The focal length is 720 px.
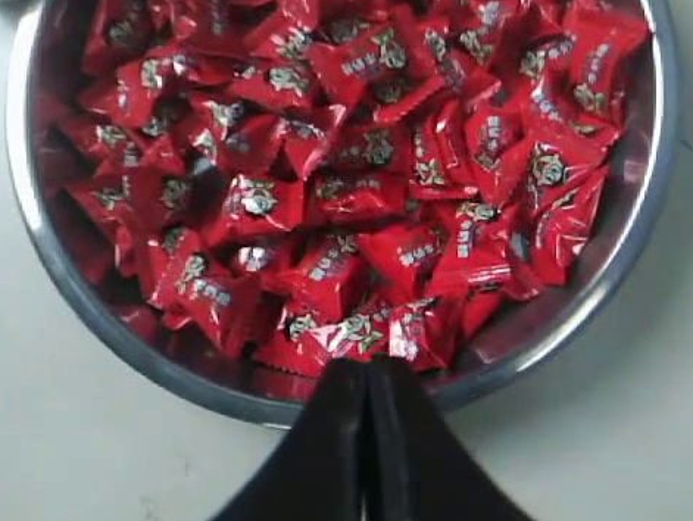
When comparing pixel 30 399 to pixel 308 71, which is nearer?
pixel 308 71

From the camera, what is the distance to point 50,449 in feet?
0.937

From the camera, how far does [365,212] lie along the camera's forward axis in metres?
0.257

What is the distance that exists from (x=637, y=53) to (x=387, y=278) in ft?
0.380

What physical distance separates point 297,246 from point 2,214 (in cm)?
12.4

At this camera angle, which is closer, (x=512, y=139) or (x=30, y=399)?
(x=512, y=139)

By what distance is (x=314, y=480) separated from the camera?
8.1 centimetres

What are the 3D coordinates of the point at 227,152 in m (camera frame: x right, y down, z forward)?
(-0.041, -0.037, 0.248)

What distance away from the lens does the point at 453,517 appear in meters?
0.074

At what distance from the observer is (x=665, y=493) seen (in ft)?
0.861

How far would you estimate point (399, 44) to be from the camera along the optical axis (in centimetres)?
25.0

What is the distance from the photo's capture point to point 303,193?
0.258 m

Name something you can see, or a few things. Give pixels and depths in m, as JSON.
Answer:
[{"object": "candies", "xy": [345, 114], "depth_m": 0.244}]

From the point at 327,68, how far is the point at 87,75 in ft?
0.310

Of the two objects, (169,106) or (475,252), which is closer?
(475,252)

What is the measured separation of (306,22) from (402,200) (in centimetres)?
7.1

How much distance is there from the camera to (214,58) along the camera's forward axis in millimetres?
255

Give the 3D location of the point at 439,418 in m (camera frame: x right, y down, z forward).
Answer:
(0.012, 0.021, 0.096)
